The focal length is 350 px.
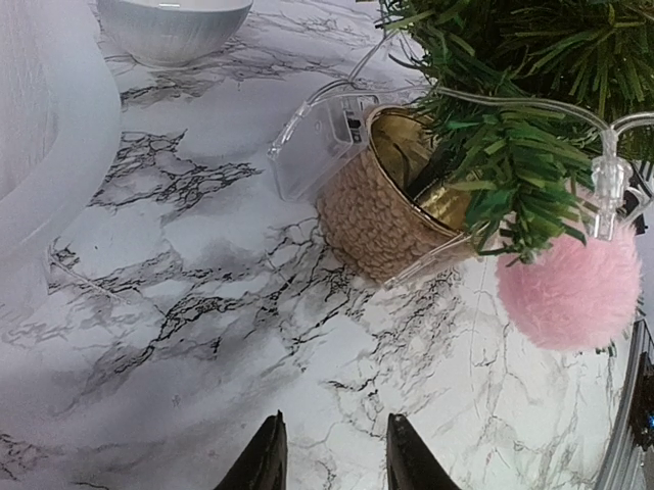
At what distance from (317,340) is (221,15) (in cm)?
20.9

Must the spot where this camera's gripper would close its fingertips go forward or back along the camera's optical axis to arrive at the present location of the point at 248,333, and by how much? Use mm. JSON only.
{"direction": "forward", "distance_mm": 66}

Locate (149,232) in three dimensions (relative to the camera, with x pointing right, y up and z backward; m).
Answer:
(-0.094, 0.010, -0.159)

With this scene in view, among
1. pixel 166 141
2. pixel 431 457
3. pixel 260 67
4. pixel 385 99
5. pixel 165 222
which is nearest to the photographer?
pixel 431 457

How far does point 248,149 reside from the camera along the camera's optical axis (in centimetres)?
21.8

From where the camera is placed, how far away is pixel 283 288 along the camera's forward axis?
18.0cm

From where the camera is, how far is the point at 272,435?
79 mm

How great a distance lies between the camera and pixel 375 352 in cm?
18.6

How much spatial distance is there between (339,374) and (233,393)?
0.06m

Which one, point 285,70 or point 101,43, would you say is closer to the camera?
point 101,43

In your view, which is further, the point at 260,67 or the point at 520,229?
the point at 260,67

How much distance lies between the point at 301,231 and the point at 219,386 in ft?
0.34

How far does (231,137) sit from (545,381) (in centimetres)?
31.5

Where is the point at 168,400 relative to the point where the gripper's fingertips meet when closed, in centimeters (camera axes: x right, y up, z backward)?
(-7.2, -1.0, -3.4)

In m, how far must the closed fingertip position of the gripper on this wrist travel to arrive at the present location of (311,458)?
0.07

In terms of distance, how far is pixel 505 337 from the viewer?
9.64 inches

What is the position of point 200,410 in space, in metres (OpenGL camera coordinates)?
(-0.057, -0.069, -0.131)

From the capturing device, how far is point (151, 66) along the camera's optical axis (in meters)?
0.21

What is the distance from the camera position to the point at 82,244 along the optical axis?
0.14m

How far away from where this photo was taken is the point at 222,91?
23.5 cm

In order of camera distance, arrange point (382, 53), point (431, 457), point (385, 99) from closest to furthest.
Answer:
point (431, 457), point (385, 99), point (382, 53)

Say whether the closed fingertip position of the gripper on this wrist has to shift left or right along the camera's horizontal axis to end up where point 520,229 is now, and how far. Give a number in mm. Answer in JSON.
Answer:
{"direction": "right", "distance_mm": 55}

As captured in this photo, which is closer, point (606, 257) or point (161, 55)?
point (606, 257)

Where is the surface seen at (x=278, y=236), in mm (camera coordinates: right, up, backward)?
(-31, 9, -195)

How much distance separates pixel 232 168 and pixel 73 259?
0.358ft

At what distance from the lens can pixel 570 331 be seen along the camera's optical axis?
0.338 feet

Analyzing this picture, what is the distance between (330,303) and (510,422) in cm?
16.0
